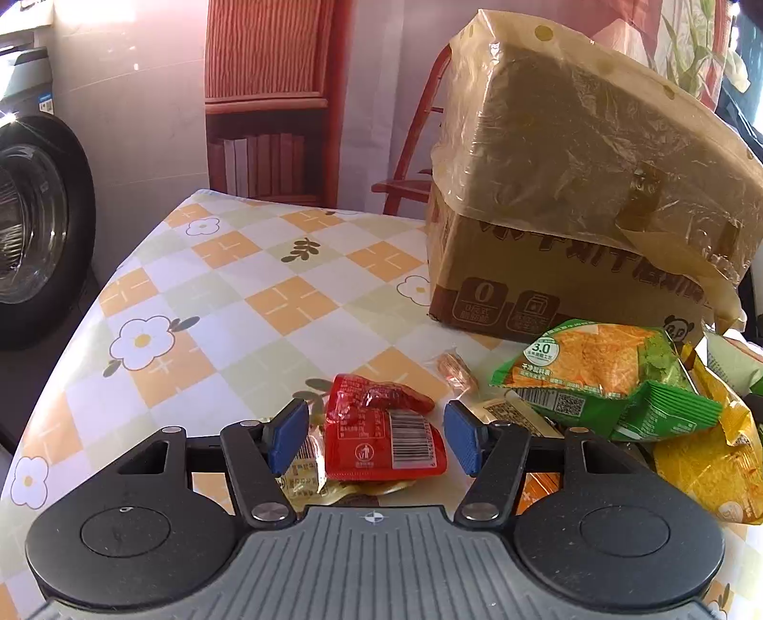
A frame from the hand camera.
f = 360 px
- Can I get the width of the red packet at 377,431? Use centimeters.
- 6.1 centimeters.
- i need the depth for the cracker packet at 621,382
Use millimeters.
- 149 millimeters.
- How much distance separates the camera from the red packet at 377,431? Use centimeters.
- 18.7 centimeters.
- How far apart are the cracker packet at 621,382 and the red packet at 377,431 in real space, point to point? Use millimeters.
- 133 millimeters.
